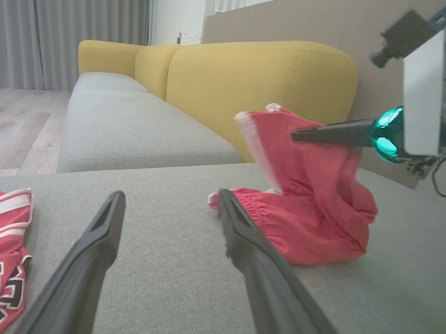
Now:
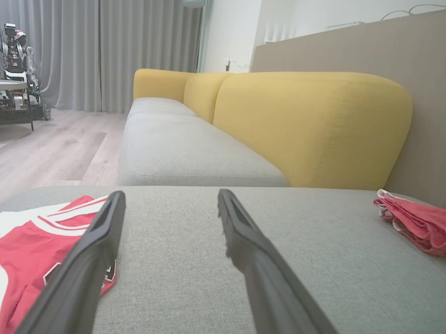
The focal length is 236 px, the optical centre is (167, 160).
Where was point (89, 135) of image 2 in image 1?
[30, 116]
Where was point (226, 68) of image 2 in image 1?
[178, 40]
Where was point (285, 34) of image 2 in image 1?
[235, 3]
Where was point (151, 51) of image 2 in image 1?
[97, 20]
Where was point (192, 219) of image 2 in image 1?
[134, 209]
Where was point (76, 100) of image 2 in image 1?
[13, 76]
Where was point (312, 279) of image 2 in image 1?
hidden
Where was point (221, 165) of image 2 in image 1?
[172, 143]
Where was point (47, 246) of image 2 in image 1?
out of view
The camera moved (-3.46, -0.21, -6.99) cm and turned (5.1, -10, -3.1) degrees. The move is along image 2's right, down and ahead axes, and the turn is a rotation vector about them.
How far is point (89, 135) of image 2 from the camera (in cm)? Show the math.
Match in image 1: (30, 116)
Lens distortion: small
Without the rotation = (30, 116) rotated by (-5.1, 10, 3.1) degrees = (84, 134)
Shift in x = 84 − 89 = -5 px, too small to triangulate
Depth ≈ 225.5 cm
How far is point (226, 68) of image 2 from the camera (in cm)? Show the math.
Match in image 1: (178, 40)
Lens distortion: small
Without the rotation = (178, 40) rotated by (-5.1, 10, 3.1) degrees = (225, 65)
Shift in y = 65 − 68 = -3 px, too small to triangulate
Depth ≈ 225.3 cm
